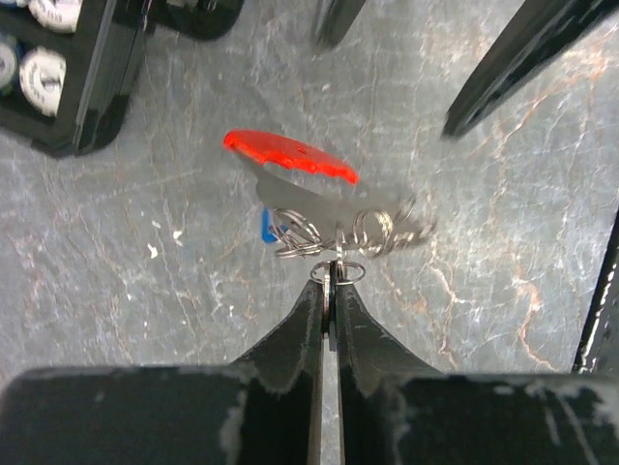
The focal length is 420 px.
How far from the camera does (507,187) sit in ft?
0.977

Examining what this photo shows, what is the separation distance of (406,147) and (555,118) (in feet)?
0.347

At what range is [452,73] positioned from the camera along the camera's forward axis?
28.0 cm

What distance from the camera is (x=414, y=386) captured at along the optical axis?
3.2 cm

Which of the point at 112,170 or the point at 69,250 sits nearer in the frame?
the point at 112,170

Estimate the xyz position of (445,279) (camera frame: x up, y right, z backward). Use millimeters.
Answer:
(-37, 107, -322)

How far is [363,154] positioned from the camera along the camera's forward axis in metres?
0.301

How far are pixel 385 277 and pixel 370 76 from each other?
0.489 ft

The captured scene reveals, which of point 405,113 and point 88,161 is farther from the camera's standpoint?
point 88,161

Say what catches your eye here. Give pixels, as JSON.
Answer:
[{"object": "keys", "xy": [345, 218]}]

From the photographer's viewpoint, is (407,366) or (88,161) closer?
(407,366)

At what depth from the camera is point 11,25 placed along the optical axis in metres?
0.245

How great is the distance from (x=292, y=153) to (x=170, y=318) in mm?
173

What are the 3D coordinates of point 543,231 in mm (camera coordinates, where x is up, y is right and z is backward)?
(1, 177, -305)

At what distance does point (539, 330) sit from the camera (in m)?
0.327

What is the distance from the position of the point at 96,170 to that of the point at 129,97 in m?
0.068

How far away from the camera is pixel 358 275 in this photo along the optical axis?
12.84 inches

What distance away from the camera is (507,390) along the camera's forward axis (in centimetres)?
3.1
